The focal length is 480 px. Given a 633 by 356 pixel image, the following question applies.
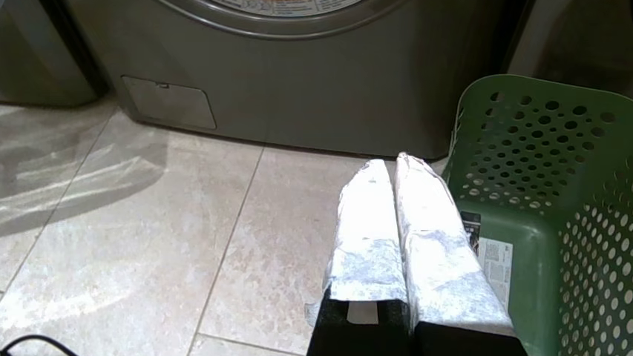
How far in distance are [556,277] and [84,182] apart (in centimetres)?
89.9

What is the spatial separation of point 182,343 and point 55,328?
8.38 inches

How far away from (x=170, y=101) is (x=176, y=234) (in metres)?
0.253

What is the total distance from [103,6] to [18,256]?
0.462 m

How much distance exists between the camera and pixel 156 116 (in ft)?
3.234

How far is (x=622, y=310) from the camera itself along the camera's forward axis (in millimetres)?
600

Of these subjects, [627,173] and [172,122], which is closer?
[627,173]

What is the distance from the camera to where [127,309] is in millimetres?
815

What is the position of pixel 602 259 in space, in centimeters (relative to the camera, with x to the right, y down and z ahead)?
(42.8, 12.1, 68.0)

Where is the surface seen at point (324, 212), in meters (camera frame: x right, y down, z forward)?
(0.016, 0.065, 0.906)

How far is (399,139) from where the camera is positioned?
90.2 centimetres

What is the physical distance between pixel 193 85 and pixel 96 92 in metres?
0.294

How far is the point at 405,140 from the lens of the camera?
900 mm

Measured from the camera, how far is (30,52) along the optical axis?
924mm

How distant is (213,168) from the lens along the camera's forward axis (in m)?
0.971

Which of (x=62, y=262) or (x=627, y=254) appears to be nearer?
(x=627, y=254)

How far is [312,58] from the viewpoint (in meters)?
0.763

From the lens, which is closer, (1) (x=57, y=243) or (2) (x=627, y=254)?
(2) (x=627, y=254)

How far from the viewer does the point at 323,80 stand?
0.800 meters

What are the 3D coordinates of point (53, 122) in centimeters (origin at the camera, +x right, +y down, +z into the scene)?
(-55.3, -11.6, 104.8)

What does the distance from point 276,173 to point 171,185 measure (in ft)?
0.671
